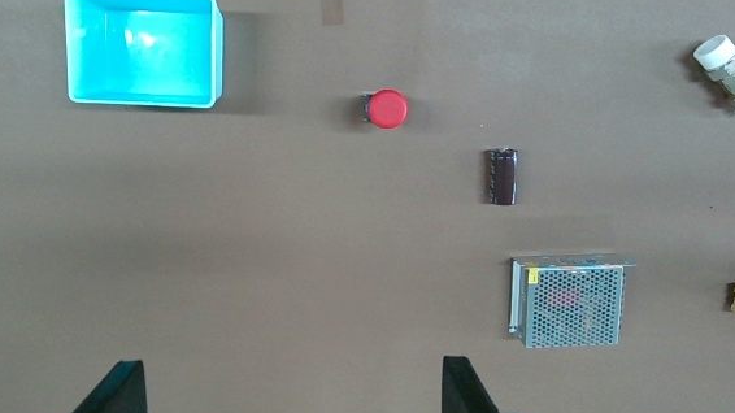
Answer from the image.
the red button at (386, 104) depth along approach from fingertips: 0.338 meters
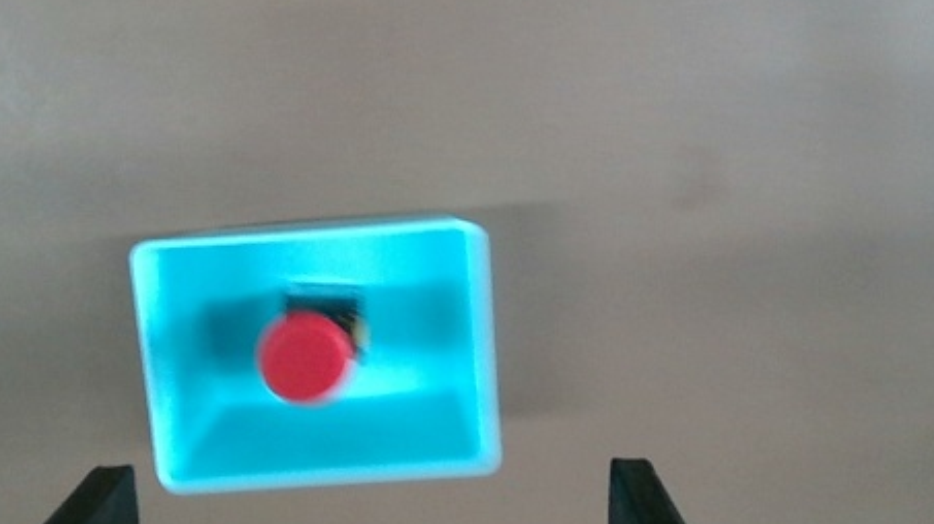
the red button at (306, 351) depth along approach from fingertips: 0.156 meters
